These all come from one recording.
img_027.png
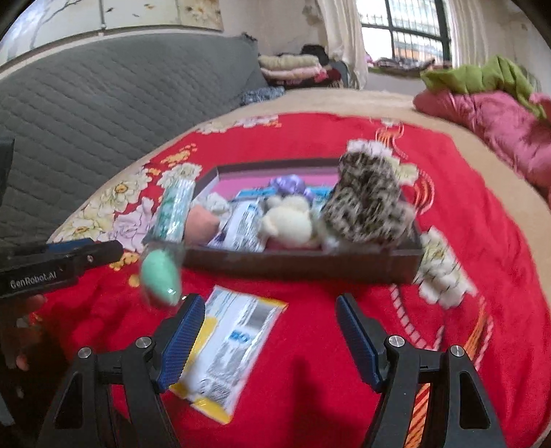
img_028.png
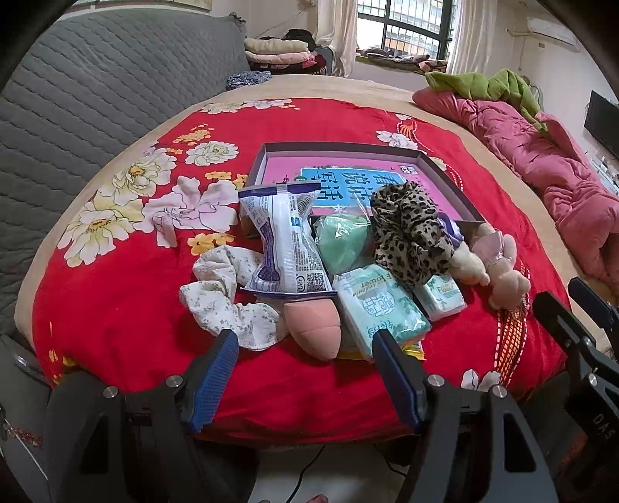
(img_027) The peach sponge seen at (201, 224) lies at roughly 237 millimetres from the camera.
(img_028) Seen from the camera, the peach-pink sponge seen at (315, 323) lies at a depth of 168 millimetres.
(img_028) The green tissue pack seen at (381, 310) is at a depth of 163 millimetres.
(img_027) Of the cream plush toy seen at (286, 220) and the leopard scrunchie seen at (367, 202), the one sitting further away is the cream plush toy.
